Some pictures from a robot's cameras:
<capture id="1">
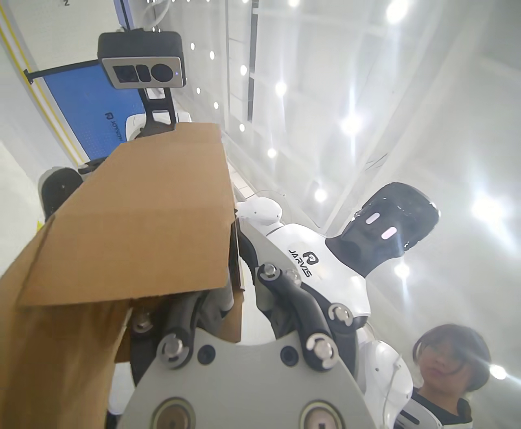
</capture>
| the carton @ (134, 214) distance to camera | 0.08m |
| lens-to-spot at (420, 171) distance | 3.55m |
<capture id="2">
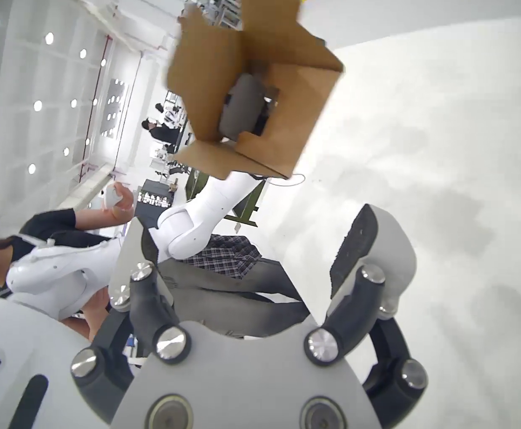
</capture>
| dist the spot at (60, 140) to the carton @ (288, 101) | 6.89m |
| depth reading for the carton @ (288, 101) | 0.14m |
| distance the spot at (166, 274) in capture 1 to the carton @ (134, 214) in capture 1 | 0.03m |
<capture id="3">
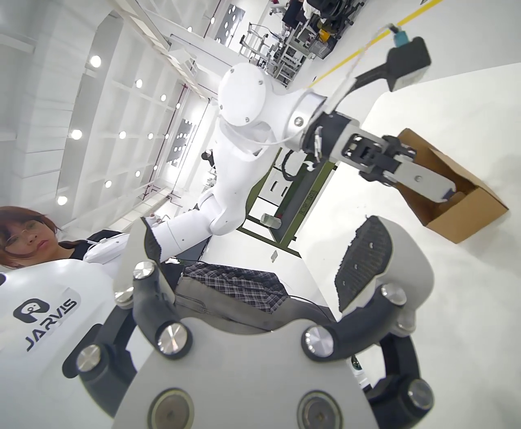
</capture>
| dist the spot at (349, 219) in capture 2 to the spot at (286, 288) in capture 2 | 0.56m |
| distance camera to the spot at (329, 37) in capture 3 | 3.08m |
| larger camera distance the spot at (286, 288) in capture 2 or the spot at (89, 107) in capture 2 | The spot at (89, 107) in capture 2 |
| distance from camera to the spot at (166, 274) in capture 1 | 0.07m |
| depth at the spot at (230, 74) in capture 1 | 5.52m |
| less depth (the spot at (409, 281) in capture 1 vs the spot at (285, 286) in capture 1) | The spot at (285, 286) in capture 1 |
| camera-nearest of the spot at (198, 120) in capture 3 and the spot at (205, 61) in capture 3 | The spot at (205, 61) in capture 3 |
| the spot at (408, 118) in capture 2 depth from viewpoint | 0.34m |
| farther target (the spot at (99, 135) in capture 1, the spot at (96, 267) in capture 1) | The spot at (99, 135) in capture 1 |
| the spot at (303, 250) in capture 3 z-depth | 0.71m |
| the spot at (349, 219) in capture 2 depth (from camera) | 0.42m |
